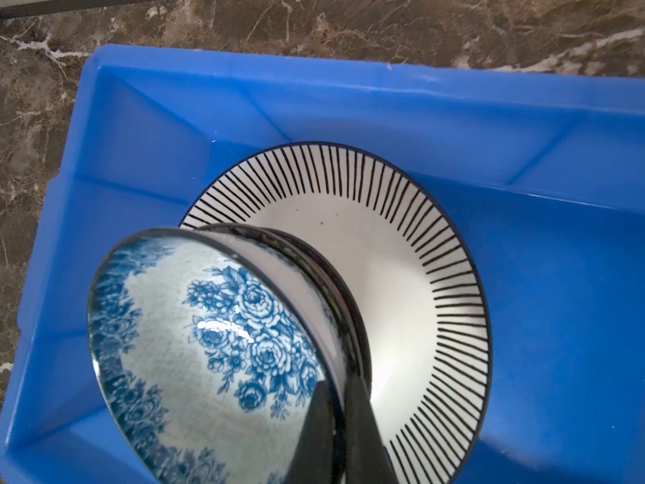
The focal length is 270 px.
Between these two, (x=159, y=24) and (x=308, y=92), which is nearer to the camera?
(x=308, y=92)

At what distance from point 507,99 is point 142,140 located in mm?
221

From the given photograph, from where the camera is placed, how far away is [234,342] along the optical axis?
153mm

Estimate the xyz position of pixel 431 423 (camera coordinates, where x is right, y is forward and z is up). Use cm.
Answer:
(5.7, 13.8, -8.8)

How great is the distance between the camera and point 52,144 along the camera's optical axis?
1.114 ft

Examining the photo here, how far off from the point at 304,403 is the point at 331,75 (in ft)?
0.46

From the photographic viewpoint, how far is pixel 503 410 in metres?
0.16

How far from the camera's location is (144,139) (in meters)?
0.20

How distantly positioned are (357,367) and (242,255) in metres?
0.06

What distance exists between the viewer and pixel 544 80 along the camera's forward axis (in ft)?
0.29

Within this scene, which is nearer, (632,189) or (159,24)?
(632,189)

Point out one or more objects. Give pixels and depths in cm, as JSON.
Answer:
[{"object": "striped-rim white plate", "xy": [393, 251], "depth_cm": 15.9}, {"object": "blue floral bowl", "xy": [188, 334], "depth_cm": 14.8}]

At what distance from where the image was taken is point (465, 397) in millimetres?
126

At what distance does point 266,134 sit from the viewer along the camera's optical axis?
0.20m

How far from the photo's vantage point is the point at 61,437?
0.621 feet

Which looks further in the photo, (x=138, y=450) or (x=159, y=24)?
(x=159, y=24)

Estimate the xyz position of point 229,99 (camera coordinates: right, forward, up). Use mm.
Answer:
(-53, 160, 77)

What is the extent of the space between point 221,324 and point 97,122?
140mm
